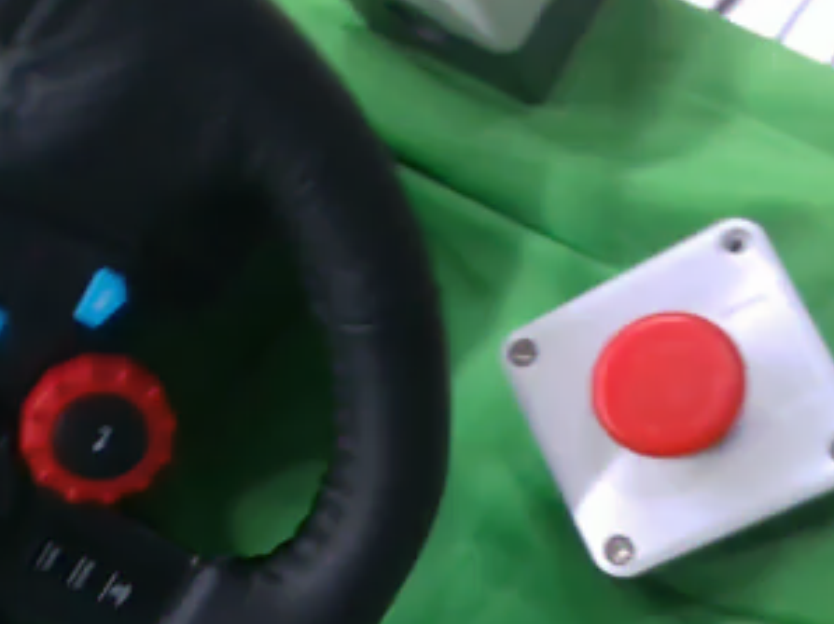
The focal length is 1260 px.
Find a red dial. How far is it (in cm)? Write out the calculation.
Position in the image: (99, 423)
Endpoints: (20, 430), (174, 430)
Span in pixels = 174 − 20 = 154 px
Physical span ≈ 3.7 cm
Depth = focal length × physical span ÷ span in pixels = 1260 × 3.7 ÷ 154 = 30.3 cm
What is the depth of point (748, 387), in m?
0.312
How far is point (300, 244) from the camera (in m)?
0.284
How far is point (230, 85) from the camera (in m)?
0.264
